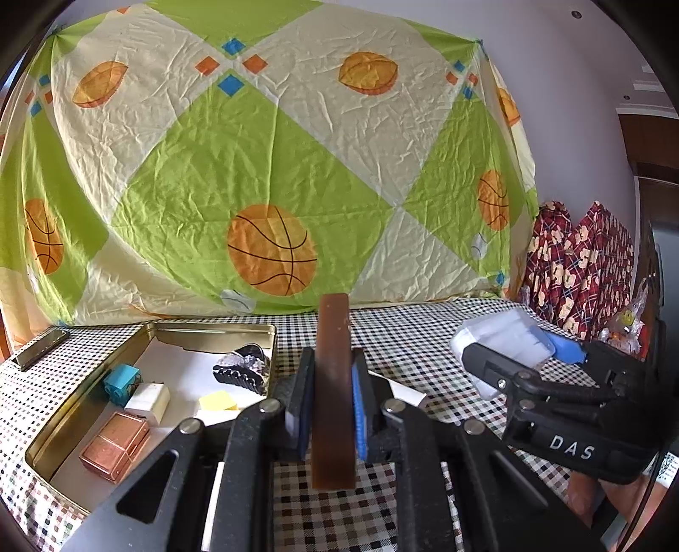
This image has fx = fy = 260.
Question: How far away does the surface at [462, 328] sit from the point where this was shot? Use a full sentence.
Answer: Relative to the camera, the surface at [462, 328] sits at a depth of 154 mm.

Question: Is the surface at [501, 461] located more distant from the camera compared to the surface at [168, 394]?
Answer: nope

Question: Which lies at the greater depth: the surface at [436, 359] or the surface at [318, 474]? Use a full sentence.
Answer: Comparing the surface at [318, 474] and the surface at [436, 359], the more distant object is the surface at [436, 359].

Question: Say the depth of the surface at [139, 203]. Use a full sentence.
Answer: The z-distance from the camera to the surface at [139, 203] is 332 mm.

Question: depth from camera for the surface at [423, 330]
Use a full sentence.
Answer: From the look of it, the surface at [423, 330] is 436 mm from the camera.

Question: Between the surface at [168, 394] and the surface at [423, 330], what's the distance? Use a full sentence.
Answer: Measured point to point, the surface at [168, 394] and the surface at [423, 330] are 402 mm apart.

